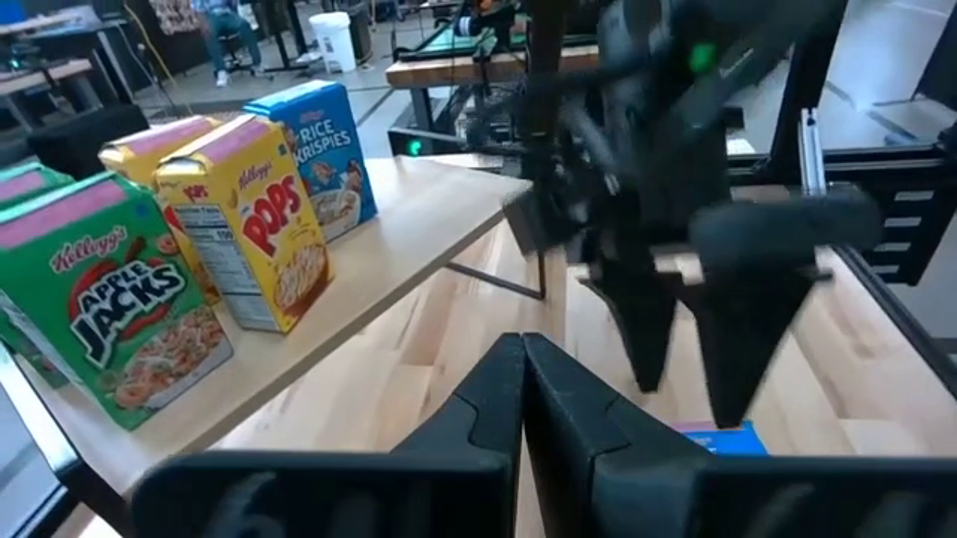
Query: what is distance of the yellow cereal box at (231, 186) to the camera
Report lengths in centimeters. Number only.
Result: 28.0
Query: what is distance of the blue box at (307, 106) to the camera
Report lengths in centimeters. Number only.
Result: 37.5
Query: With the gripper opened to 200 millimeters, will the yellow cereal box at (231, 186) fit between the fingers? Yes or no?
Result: yes
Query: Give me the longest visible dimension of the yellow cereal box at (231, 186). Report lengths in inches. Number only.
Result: 5.1
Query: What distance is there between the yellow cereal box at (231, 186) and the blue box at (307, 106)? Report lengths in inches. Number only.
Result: 4.9
